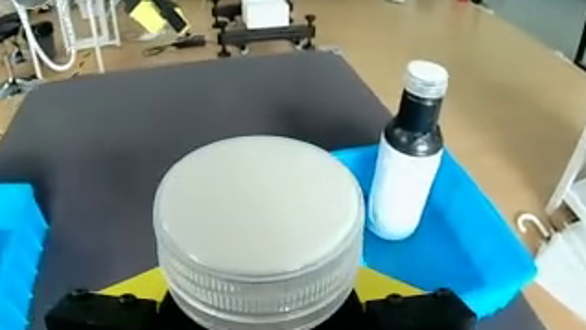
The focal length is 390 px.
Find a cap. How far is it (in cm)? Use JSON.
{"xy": [257, 214], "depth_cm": 7.7}
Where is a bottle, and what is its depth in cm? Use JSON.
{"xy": [413, 141], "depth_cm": 35.1}
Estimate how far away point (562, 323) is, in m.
0.972
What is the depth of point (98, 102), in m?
0.669
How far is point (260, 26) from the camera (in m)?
2.605
